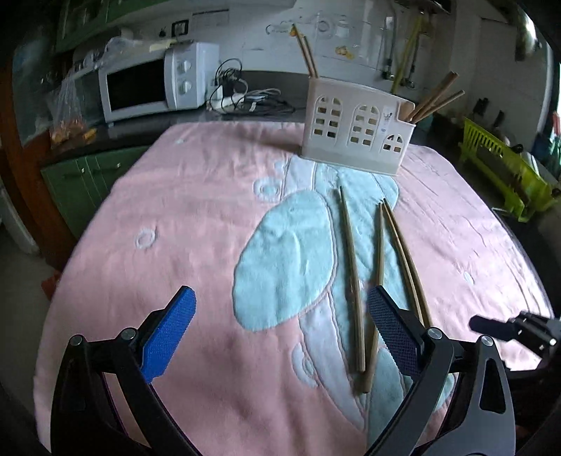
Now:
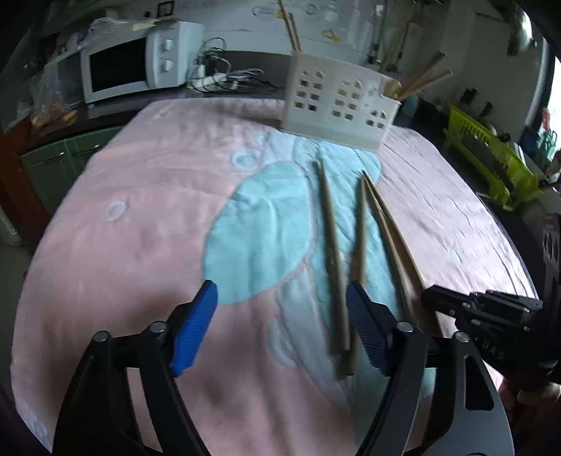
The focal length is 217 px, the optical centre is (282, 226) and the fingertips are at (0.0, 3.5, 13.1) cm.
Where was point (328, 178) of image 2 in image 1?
[348, 206]
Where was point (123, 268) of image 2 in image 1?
[156, 295]
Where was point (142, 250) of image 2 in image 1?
[174, 279]
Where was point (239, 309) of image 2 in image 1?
[267, 335]
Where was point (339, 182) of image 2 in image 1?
[359, 210]
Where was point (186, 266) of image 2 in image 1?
[217, 296]
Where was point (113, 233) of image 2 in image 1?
[145, 261]
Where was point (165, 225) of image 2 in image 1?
[195, 256]
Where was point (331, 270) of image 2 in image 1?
[350, 298]
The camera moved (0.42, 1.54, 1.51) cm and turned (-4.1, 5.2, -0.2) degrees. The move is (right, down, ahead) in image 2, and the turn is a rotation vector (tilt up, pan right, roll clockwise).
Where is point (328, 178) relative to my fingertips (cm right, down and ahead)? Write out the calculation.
Match in image 1: (348, 206)
Lens distortion: too large to triangulate
Depth by eye ≈ 26.6 cm
Right of the camera ≈ 5.8 cm
Down from the camera ≈ -6.1 cm
From the fingertips = (right, down, depth) - fingertips = (5.8, -6.1, 26.6) - (0.0, 3.5, 13.1) = (5.8, -9.6, 13.5) cm
Between the fingers? no
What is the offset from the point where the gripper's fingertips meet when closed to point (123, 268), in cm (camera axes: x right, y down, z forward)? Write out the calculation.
Match in image 1: (156, 295)
Lens distortion: too large to triangulate
Depth by eye ≈ 14.0 cm
Right of the camera ≈ -13.1 cm
Down from the camera ≈ 3.4 cm
From the fingertips = (right, down, depth) - fingertips = (-13.1, 3.4, 14.0) - (0.0, 3.5, 13.1) = (-13.1, -0.1, 0.9) cm
Between the fingers? no
